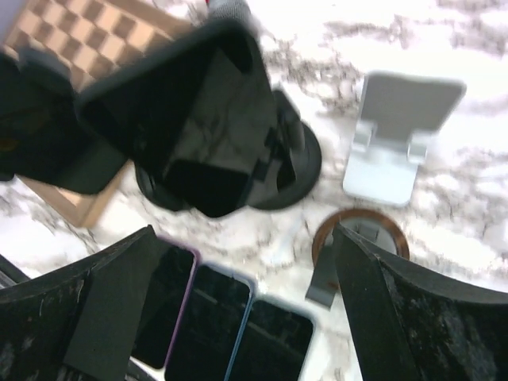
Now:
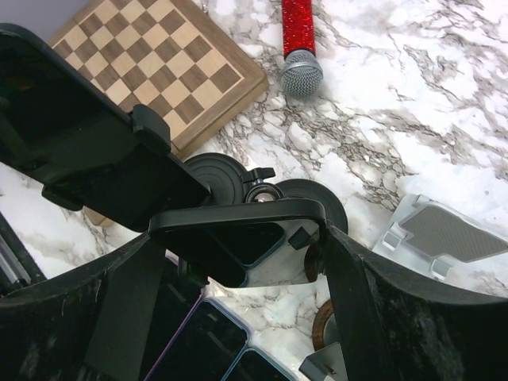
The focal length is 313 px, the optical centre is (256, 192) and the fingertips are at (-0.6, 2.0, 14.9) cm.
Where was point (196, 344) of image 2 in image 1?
[204, 309]
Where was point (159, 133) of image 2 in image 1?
[51, 69]
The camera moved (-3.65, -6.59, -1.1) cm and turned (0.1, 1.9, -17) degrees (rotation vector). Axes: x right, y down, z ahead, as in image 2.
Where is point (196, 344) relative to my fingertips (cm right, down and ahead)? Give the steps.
In image 1: (204, 309)
Lens distortion: small
Without the rotation = (204, 309) rotated by (-0.1, -1.9, 17) degrees = (161, 289)
Shift in y = 289 − 344 = -55 px
Pixels from centre = 289 − 192 = 97 px
Depth = (focal length × move down − pixels from centre × move ahead) / shift = (313 × (-6.59) − 97 × (-1.1)) / (-55) = (-2062.67 − (-106.7)) / (-55) = -1955.97 / (-55) = 35.6 cm
Right of the camera ≈ -6.8 cm
Down from the camera ≈ 17.4 cm
From the fingertips = (right, down, depth) − fingertips = (-6.8, 17.4, 35.6) − (-0.6, 2.0, 14.9) = (-6.2, 15.4, 20.7) cm
Between the fingers? no
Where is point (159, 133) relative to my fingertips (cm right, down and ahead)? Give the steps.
In image 1: (51, 69)
Lens distortion: small
Without the rotation = (51, 69) rotated by (-0.1, -1.9, 17) degrees = (82, 10)
Shift in y = 10 − 133 = -123 px
Pixels from centre = 10 − 192 = -182 px
Depth = (focal length × move down − pixels from centre × move ahead) / shift = (313 × (-6.59) − (-182) × (-1.1)) / (-123) = (-2062.67 − 200.2) / (-123) = -2262.87 / (-123) = 18.4 cm
Right of the camera = (x − centre x) × depth / focal length = (159 − 256) × 18.4 / 313 = -5.7 cm
Down from the camera = (y − centre y) × depth / focal length = (133 − 192) × 18.4 / 313 = -3.5 cm
From the fingertips = (right, down, depth) − fingertips = (-5.7, -3.5, 18.4) − (-0.6, 2.0, 14.9) = (-5.1, -5.5, 3.5) cm
Between the fingers? no
